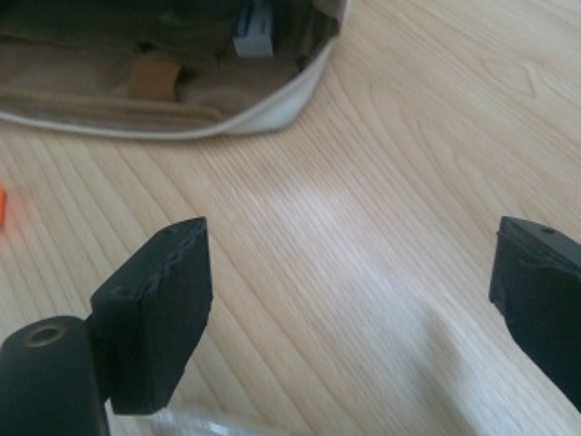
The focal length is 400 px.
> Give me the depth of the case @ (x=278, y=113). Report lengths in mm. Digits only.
175
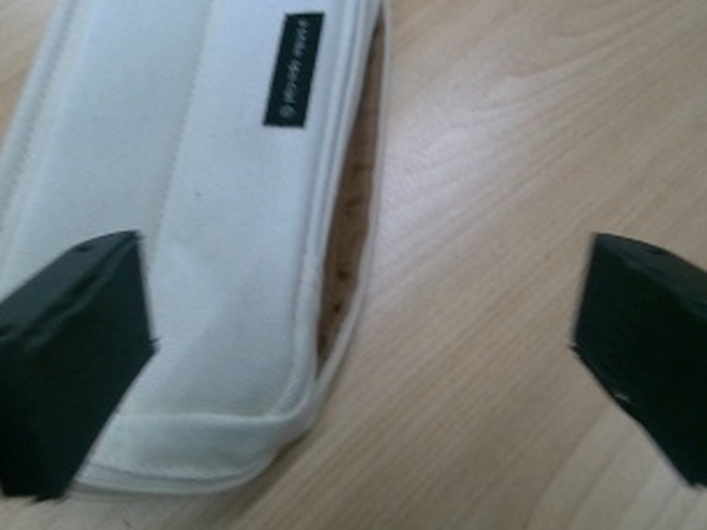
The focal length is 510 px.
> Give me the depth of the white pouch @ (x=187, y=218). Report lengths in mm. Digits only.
178
